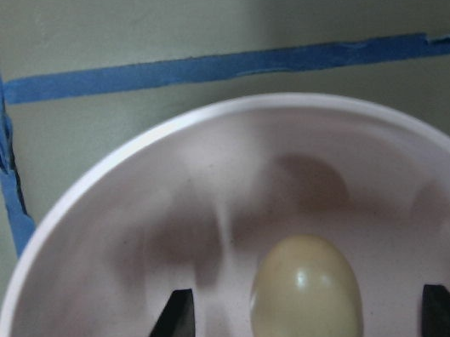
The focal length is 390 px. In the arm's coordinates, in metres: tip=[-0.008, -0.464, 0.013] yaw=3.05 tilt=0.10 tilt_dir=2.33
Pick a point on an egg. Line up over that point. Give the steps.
Egg: at (306, 297)
Spot straight below the gripper: (304, 300)
Gap right in the picture ≈ -0.001 m
Gap up in the picture ≈ 0.009 m
Picture right, in the arm's axes = (cos(yaw), sin(yaw)) = (cos(3.05), sin(3.05)) = (-0.996, 0.091)
Picture up, in the arm's axes = (-sin(yaw), cos(yaw)) = (-0.091, -0.996)
Move = gap right * picture right + gap up * picture up = -0.001 * (-0.996, 0.091) + 0.009 * (-0.091, -0.996) = (0.000, -0.009) m
New position = tip + move = (-0.008, -0.464) + (0.000, -0.009) = (-0.008, -0.473) m
Distance to move = sqrt(0.000^2 + (-0.009)^2) = 0.009 m
Lined up to begin with (within 0.02 m)? 0.009 < 0.02, so yes
